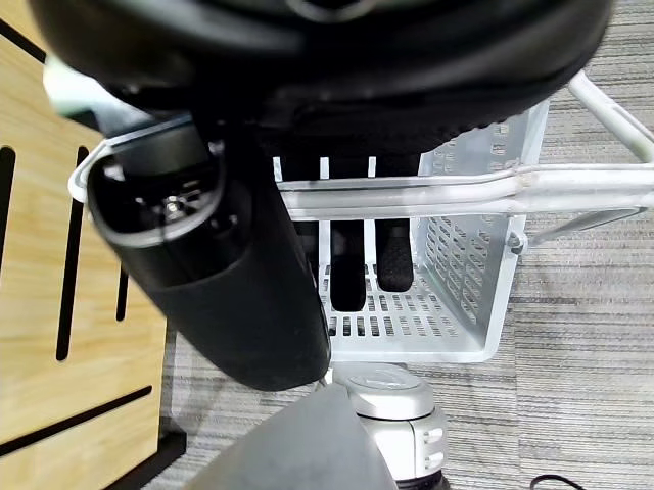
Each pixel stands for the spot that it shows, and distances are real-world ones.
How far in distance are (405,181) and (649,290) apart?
0.688 m

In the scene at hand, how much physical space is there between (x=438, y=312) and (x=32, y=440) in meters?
0.480

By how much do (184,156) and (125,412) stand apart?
1.877ft

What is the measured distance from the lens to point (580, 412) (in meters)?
0.523

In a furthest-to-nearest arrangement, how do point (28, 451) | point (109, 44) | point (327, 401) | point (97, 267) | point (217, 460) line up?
point (97, 267) → point (28, 451) → point (327, 401) → point (217, 460) → point (109, 44)

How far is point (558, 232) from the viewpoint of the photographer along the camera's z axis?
0.218 metres

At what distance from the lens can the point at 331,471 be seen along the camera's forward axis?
0.098 meters

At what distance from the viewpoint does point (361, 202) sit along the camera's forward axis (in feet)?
0.315

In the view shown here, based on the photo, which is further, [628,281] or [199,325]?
[628,281]

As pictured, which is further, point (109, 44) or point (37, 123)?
point (37, 123)

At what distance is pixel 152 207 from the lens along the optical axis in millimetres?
55

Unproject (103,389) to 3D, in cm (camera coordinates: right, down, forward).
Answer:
(-31.6, 19.2, 44.2)

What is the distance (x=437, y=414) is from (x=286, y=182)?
0.269m

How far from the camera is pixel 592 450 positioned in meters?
0.511

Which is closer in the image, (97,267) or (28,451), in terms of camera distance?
(28,451)

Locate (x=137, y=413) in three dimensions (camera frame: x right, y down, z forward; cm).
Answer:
(-30.5, 25.9, 50.4)

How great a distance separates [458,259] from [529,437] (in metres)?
0.432

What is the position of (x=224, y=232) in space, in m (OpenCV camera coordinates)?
(-0.017, -0.004, 0.053)

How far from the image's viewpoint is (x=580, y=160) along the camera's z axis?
1.895 feet

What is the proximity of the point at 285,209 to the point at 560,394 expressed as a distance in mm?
672

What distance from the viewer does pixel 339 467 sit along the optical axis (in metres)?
0.101

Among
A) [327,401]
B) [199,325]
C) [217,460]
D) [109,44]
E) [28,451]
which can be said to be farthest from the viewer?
[28,451]

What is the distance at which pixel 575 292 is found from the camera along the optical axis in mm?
548
